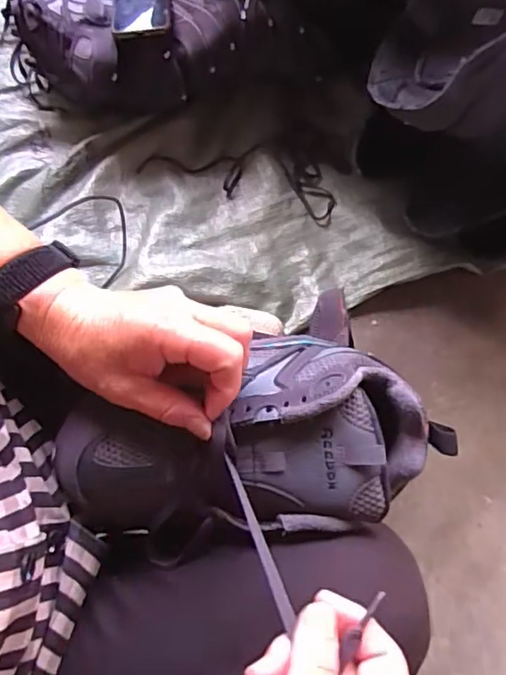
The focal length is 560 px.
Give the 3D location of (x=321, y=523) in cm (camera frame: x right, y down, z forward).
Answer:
(4.0, 10.7, 34.8)

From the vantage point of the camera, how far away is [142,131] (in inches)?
33.50

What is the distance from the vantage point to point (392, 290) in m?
0.831

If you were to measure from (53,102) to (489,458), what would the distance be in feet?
2.801

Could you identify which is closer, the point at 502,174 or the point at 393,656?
the point at 393,656

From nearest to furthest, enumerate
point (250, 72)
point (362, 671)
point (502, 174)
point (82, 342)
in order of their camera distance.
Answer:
point (362, 671), point (82, 342), point (502, 174), point (250, 72)

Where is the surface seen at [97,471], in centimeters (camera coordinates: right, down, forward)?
(-9.4, 7.7, 34.5)

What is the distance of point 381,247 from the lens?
0.822m

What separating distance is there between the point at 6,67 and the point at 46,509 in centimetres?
82.9

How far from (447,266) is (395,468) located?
1.665ft

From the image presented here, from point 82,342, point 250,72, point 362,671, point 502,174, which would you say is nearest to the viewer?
point 362,671

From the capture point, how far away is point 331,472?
0.343 meters

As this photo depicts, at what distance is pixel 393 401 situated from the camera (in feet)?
1.261

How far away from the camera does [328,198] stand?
858mm

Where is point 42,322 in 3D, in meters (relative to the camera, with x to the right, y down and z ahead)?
(-0.124, -0.012, 0.327)

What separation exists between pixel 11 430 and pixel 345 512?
0.686 feet

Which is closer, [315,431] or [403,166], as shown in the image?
[315,431]

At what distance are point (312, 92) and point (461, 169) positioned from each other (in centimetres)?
26.3

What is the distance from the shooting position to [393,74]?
0.571 m

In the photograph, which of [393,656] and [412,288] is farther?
[412,288]

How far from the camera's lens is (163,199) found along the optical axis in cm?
84.2

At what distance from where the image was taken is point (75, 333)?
323 mm

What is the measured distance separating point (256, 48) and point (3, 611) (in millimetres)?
741
